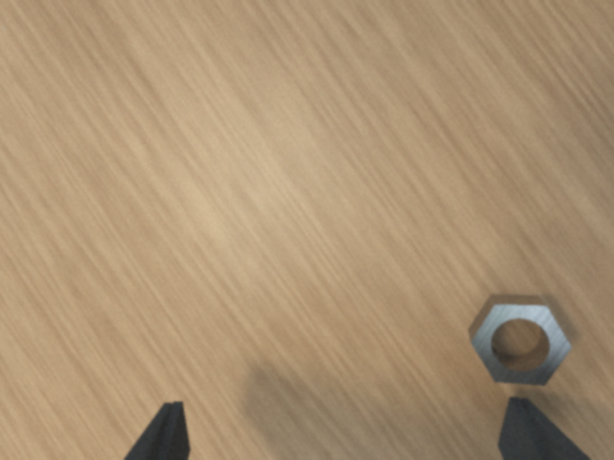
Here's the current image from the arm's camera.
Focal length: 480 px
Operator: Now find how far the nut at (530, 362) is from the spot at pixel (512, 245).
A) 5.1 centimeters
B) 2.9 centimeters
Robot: B
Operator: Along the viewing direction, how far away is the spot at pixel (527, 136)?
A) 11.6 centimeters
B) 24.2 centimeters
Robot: A
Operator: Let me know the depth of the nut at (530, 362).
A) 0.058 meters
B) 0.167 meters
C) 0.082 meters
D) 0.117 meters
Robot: D
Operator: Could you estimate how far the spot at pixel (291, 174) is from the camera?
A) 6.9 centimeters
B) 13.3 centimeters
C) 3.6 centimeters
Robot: B
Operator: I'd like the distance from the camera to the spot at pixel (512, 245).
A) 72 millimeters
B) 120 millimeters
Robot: B
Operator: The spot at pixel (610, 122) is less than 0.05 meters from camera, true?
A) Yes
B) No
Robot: B
